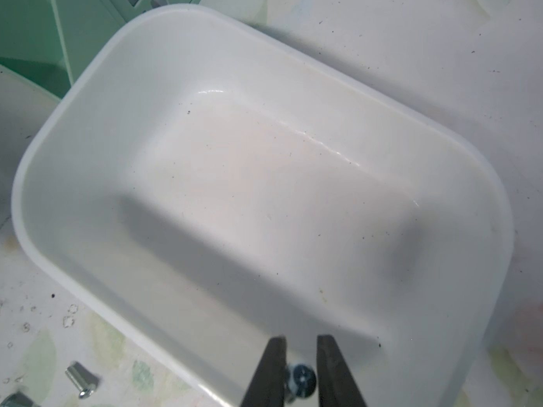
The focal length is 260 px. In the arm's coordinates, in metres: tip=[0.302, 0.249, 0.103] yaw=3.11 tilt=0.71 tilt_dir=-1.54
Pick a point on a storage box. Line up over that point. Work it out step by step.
Storage box: at (78, 165)
Going straight down, the gripper lands at: (300, 307)
Offset right in the picture ≈ -0.142 m
Offset up in the picture ≈ 0.084 m
Picture right, in the arm's axes = (cos(yaw), sin(yaw)) = (cos(3.11), sin(3.11)) = (-1.000, 0.032)
Picture up, in the arm's axes = (-sin(yaw), cos(yaw)) = (-0.032, -1.000)
Move = offset right · picture right + offset up · picture up = -0.142 · (-1.000, 0.032) + 0.084 · (-0.032, -1.000) = (0.139, -0.089) m
Goal = tip + move = (0.302, 0.249) + (0.139, -0.089) = (0.441, 0.160) m
Distance to move = √(0.139² + (-0.089)²) = 0.165 m
Already lined up (within 0.02 m)? 0.165 ≥ 0.02, so no
